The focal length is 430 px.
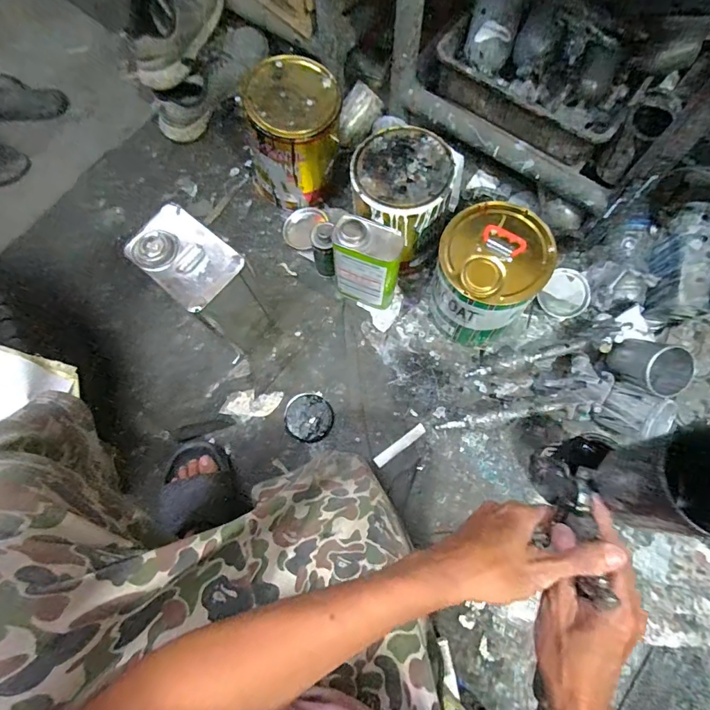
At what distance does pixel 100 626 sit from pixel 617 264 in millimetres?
866

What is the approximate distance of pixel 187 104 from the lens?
0.87 metres

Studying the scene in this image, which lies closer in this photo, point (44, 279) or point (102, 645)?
point (102, 645)

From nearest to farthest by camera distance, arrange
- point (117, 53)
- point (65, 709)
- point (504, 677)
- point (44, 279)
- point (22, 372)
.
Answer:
point (65, 709)
point (22, 372)
point (504, 677)
point (44, 279)
point (117, 53)

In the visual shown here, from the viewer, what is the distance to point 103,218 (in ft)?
3.00

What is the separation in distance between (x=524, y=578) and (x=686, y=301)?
2.006ft

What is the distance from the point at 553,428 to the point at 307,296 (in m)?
0.51

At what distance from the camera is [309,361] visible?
791 millimetres

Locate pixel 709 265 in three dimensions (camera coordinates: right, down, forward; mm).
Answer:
(570, -143, 687)

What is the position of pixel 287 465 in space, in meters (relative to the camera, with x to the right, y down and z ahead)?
(-0.117, 0.192, 0.744)

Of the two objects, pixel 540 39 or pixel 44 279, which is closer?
pixel 540 39

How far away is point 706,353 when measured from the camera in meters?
0.75

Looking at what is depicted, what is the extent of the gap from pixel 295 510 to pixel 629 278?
671mm

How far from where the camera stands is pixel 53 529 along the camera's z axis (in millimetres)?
299

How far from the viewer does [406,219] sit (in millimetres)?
658

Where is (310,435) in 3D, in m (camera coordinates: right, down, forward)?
(-0.079, 0.142, 0.750)

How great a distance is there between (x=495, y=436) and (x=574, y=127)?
0.51m

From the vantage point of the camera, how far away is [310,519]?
0.53 metres

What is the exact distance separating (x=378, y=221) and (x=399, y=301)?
0.632 feet

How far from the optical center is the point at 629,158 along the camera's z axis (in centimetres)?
66.9

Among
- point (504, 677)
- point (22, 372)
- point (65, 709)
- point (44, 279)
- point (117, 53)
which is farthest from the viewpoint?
point (117, 53)

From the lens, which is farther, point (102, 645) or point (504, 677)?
point (504, 677)

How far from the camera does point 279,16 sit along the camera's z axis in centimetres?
83.6
